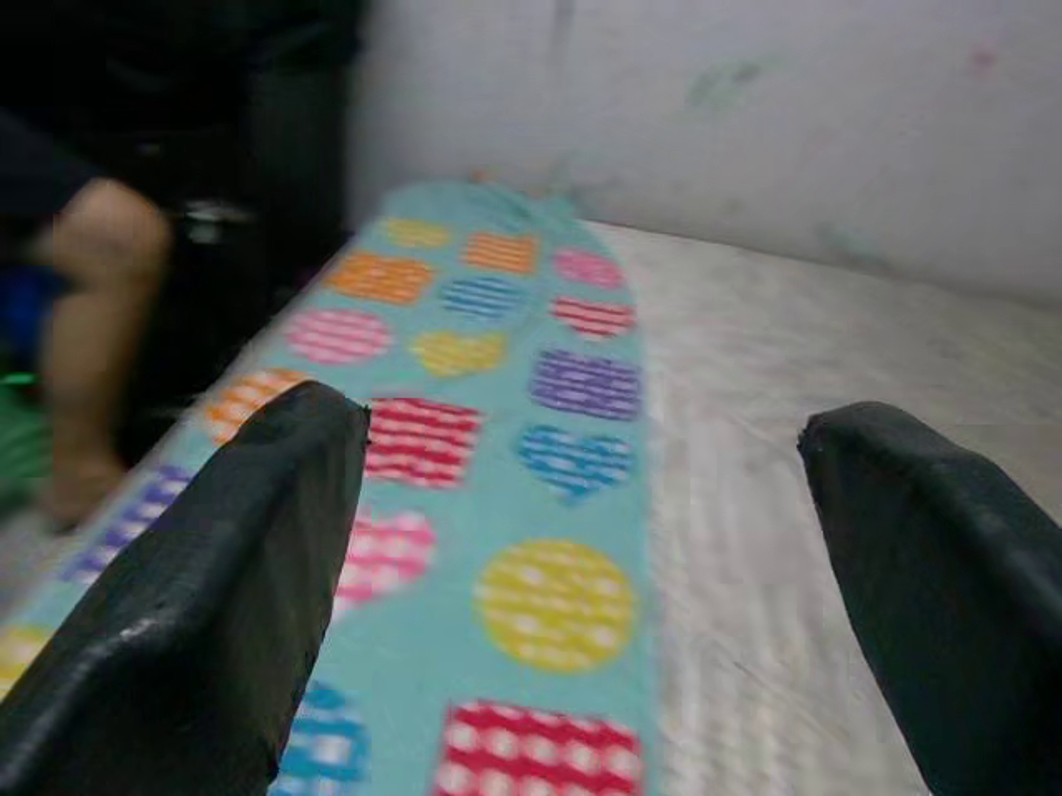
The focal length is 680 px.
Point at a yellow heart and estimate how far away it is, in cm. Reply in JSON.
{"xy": [452, 355], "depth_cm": 84.1}
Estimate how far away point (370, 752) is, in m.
0.44
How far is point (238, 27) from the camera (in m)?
0.89
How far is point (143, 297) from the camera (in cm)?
89.1
